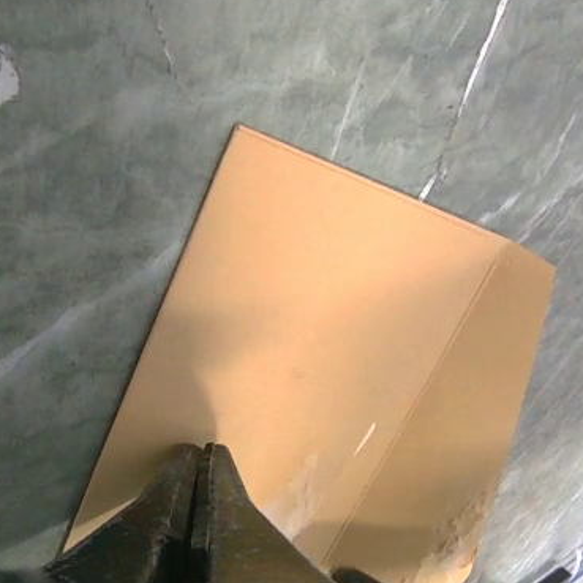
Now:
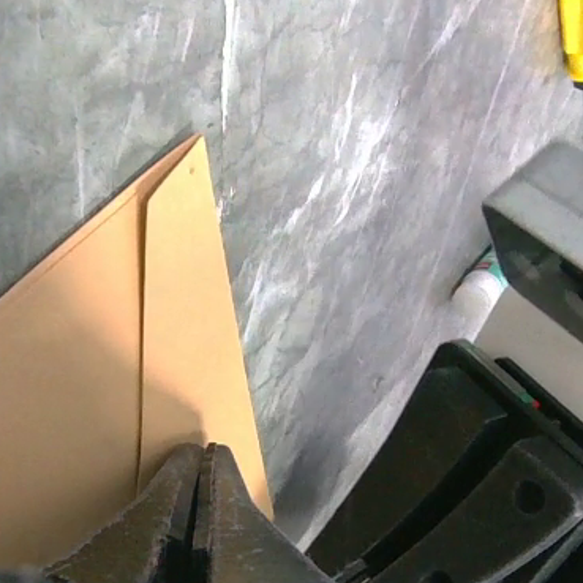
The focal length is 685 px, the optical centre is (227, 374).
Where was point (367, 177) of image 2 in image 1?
[554, 214]
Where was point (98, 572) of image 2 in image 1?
on the gripper
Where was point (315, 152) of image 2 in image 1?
[520, 169]
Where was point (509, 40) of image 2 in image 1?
out of view
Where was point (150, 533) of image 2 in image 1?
on the gripper
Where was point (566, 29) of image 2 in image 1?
out of view
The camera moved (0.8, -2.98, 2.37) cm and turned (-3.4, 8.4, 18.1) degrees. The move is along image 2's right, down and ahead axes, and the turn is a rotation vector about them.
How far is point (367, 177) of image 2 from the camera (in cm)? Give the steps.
Same point in image 1: (554, 214)
Lens distortion: small
Without the rotation = (554, 214) rotated by (3.4, -8.4, -18.1) degrees = (376, 104)
Shift in y = 104 - 177 = -73 px
Pixels from centre = 104 - 374 = -270 px
Depth = (focal length * move down - pixels from centre * move ahead) / shift = (685 * (-2.98) - (-270) * 2.37) / (-73) = (-2041.3 - (-639.9)) / (-73) = -1401.4 / (-73) = 19.2 cm
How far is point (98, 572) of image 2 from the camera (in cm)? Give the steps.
Same point in image 1: it moves with the camera, so can't triangulate
Estimated depth ~ 7.8 cm
